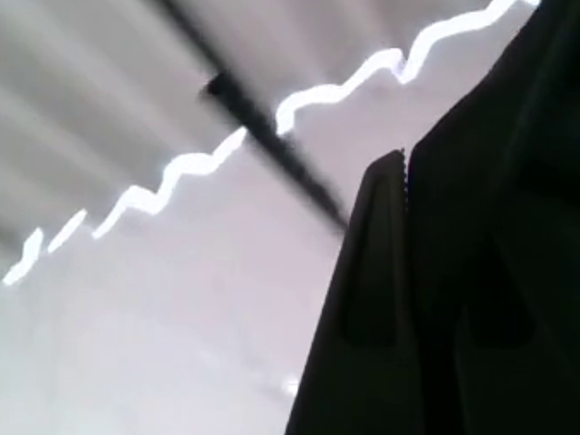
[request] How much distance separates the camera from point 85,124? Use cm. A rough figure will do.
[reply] Point 85,124 sits about 136cm away.
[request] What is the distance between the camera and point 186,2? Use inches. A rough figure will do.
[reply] Maybe 45in.
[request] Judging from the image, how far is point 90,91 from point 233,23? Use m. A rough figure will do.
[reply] roughly 0.35m
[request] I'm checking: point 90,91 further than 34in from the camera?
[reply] yep
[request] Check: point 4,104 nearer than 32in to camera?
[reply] nope
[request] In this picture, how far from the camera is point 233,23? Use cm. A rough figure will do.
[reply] About 122cm.
